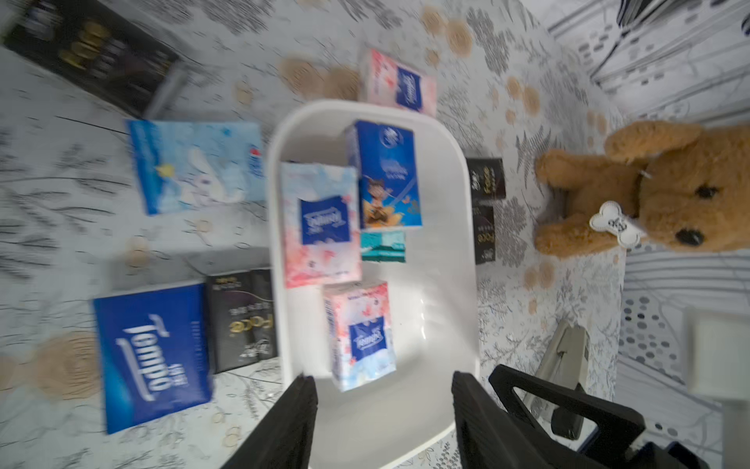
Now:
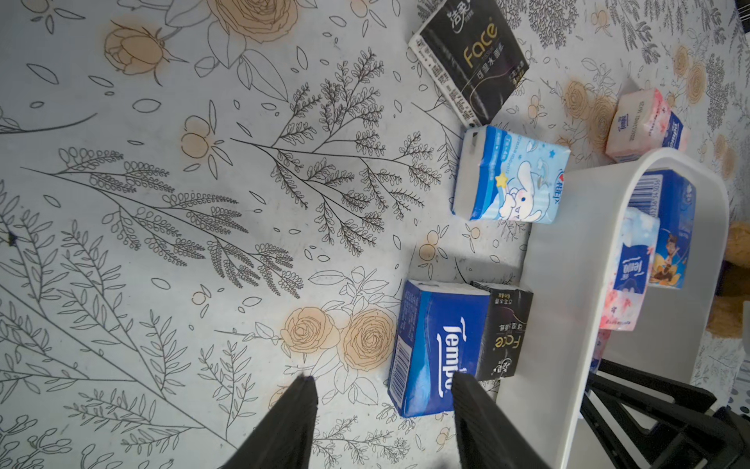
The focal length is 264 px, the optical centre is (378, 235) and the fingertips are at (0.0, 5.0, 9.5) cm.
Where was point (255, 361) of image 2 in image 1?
out of view
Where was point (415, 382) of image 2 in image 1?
[113, 394]
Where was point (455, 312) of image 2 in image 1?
[139, 311]
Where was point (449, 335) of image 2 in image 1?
[137, 337]
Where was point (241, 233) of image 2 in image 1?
out of view
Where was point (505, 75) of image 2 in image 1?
[143, 69]
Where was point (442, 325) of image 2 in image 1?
[122, 328]
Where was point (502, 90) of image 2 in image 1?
[138, 83]
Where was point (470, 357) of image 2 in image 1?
[184, 351]
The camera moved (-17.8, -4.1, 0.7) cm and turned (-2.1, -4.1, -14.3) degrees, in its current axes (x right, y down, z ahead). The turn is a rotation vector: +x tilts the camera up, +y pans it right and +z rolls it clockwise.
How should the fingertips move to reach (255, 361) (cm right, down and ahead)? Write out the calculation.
Same point in image 1: out of view, so can't triangulate
Depth by eye ≈ 14.3 cm
Right of the camera ≈ -6.7 cm
Down from the camera ≈ 6.4 cm
Offset = (right, down, depth) - fingertips = (-6.7, 6.4, 14.3) - (0.0, 5.0, 9.5) = (-6.7, 1.4, 4.8) cm
If I closed now, would that point be between the fingertips? no
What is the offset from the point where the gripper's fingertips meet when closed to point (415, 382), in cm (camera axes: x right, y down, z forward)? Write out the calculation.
Same point in image 1: (113, 394)
Lens distortion: small
Without the rotation = (113, 394) rotated by (2.1, 4.1, 14.3) degrees = (126, 309)
Shift in x = 126 - 415 = -289 px
Pixels from centre = 126 - 378 = -252 px
Depth = (focal length * move right - pixels from centre * move ahead) / shift = (264 * (-17.8) - (-252) * 0.7) / (-289) = (-4699.2 - (-176.4)) / (-289) = -4522.8 / (-289) = 15.6 cm
Right of the camera ≈ 2.2 cm
Down from the camera ≈ 8.1 cm
Offset = (right, down, depth) - fingertips = (2.2, 8.1, 15.6) - (0.0, 5.0, 9.5) = (2.2, 3.1, 6.1) cm
If I closed now, would that point be between the fingertips? no
